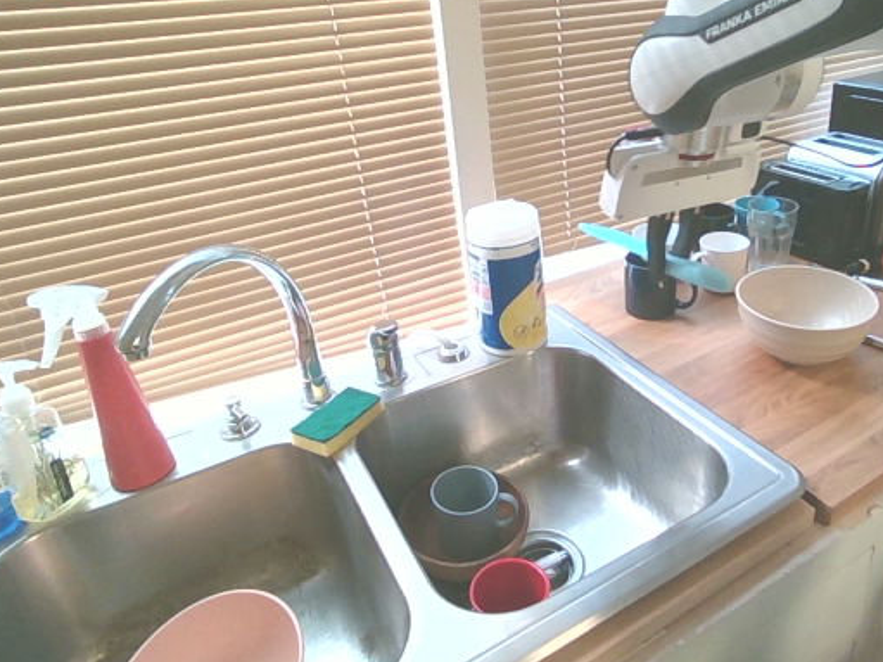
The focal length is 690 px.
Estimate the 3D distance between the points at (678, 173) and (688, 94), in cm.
19.8
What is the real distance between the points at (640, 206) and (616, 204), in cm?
2.9
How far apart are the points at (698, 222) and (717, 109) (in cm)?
24.4
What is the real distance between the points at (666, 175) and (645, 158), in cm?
4.1
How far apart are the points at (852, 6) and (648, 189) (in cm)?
33.4
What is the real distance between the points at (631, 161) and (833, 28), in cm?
29.1
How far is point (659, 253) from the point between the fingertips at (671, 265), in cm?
2.6
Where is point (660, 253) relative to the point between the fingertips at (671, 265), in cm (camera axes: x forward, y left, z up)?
-1.6, 1.6, 1.5
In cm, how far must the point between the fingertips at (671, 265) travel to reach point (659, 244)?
3.7
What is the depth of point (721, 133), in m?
0.73
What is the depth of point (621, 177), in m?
0.73
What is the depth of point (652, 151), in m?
0.73
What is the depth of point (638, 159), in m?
0.73
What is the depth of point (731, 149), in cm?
77.3
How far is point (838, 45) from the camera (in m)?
0.47
